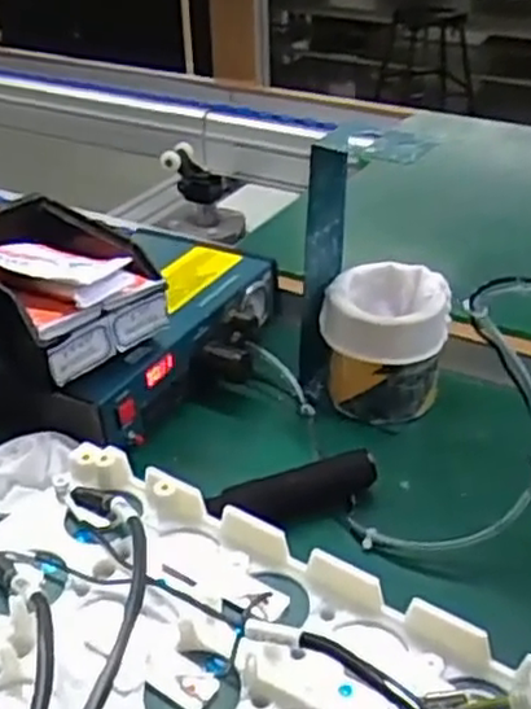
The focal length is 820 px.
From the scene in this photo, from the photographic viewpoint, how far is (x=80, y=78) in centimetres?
133.9

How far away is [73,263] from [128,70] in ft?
2.76

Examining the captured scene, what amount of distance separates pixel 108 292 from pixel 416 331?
218 millimetres

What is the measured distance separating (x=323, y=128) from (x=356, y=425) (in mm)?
614

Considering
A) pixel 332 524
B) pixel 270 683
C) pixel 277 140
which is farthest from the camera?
pixel 277 140

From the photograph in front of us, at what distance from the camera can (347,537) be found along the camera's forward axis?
21.09 inches

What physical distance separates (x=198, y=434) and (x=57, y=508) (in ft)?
0.87

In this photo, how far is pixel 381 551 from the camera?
1.731 ft

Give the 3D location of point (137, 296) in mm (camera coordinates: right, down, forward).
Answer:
(-89, -41, 578)

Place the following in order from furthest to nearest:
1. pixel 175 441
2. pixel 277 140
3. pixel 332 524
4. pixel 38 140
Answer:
pixel 38 140, pixel 277 140, pixel 175 441, pixel 332 524

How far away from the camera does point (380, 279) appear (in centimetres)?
63.7

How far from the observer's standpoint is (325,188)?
57.1 cm

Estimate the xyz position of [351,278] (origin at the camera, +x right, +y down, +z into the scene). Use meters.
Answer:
(0.067, -0.059, 0.636)

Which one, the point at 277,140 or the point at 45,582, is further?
the point at 277,140

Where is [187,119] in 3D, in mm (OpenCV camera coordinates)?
(-116, -347, 1216)

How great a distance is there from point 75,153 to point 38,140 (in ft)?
0.25

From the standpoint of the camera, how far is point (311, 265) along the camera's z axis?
0.61 metres

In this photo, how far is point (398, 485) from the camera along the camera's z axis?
1.896 feet

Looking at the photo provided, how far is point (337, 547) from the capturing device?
1.745 feet

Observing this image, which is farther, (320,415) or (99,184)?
(99,184)

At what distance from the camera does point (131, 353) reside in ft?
1.97

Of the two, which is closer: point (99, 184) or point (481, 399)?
point (481, 399)

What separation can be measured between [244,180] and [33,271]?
686 millimetres
